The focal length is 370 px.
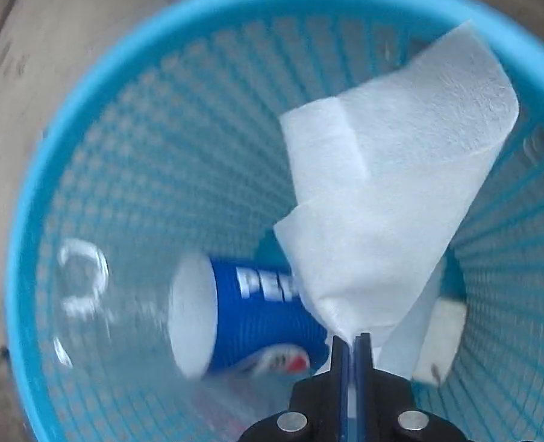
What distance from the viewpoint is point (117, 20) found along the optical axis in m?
0.469

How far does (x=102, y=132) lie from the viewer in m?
0.152

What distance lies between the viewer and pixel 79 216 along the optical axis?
0.167m

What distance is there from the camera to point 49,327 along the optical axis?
16.0cm

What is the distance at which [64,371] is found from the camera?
0.519 ft

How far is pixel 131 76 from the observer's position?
0.438 ft

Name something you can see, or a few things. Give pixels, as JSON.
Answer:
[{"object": "white tissue", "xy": [393, 187]}, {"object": "blue Pepsi cup", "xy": [248, 319]}]

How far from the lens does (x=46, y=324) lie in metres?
0.159

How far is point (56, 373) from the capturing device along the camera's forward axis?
6.09 inches

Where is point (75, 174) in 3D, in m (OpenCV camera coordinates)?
(-0.094, -0.023, 0.156)
